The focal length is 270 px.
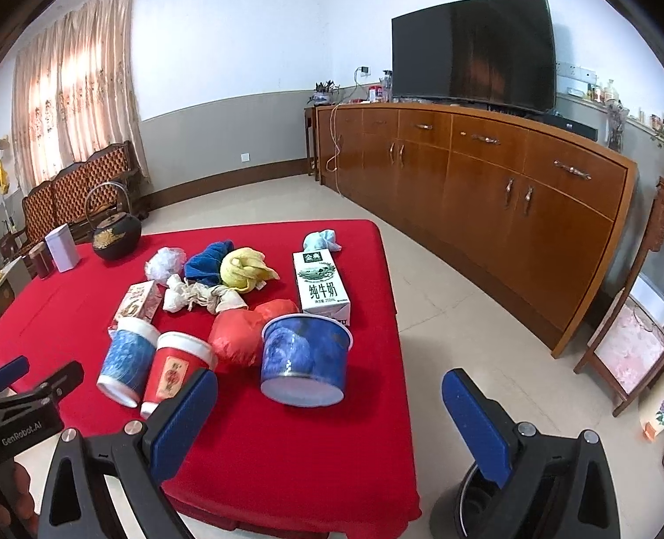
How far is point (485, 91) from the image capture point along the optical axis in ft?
3.176

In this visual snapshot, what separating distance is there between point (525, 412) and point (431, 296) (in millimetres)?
616

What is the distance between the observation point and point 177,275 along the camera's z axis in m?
0.368

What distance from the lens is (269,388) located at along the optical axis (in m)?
0.201

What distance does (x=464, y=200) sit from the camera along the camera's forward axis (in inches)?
41.40

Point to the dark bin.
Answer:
(461,512)

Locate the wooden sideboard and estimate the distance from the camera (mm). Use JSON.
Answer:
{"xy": [480, 166], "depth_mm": 917}

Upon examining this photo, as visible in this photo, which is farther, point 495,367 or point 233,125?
point 233,125

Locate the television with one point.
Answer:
(475, 51)

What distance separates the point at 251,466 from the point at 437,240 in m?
1.315

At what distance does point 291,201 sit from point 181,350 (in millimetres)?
2055

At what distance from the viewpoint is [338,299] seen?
0.298 metres

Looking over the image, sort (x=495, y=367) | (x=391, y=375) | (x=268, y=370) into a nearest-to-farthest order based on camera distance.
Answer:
(x=268, y=370)
(x=391, y=375)
(x=495, y=367)

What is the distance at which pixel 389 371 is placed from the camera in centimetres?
25.7

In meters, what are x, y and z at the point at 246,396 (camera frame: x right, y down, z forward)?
(-0.084, 0.124, 0.233)

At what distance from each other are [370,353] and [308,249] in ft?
0.668

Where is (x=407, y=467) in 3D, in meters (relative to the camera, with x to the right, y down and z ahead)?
(0.063, 0.160, 0.170)

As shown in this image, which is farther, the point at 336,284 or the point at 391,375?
the point at 336,284

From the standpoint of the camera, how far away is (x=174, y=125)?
205.5 cm

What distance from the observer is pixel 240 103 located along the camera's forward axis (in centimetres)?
222.8
